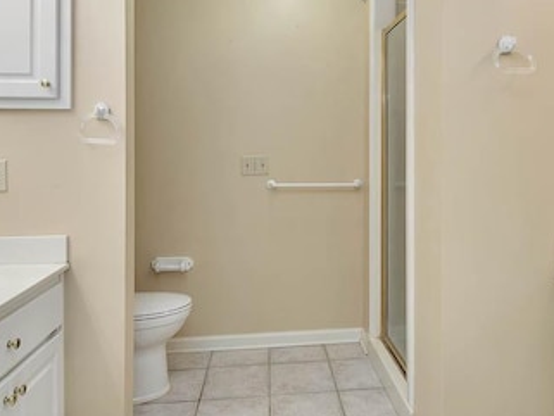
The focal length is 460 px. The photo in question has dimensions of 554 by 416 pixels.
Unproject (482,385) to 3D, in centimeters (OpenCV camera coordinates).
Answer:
(75, 63, 167)

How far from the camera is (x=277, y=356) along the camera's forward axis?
9.58 ft

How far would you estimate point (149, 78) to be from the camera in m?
2.82

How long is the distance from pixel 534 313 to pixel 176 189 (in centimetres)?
206

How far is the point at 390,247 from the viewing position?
265cm

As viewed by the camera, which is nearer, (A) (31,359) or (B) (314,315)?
(A) (31,359)

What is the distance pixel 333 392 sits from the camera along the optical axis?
2.48 meters

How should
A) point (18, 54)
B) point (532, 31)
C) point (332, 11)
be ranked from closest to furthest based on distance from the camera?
point (532, 31)
point (18, 54)
point (332, 11)

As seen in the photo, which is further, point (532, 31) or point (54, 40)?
point (54, 40)

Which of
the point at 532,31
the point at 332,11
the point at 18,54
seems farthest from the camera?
the point at 332,11

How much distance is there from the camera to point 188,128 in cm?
286

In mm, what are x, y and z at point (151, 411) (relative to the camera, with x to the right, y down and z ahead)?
(-581, 955, 2404)

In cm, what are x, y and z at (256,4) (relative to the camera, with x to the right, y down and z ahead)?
(-12, -127, 277)

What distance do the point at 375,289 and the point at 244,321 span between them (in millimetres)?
848

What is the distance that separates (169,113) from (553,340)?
2312mm

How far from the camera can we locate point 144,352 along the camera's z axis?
2.49 meters

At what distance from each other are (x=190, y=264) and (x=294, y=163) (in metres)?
0.88

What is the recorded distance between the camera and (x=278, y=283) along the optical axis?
3.00 metres

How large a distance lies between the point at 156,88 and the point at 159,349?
148 centimetres

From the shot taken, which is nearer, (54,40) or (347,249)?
(54,40)

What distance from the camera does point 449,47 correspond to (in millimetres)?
1507

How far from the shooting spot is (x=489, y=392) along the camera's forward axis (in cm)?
167

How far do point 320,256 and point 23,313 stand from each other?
1744mm
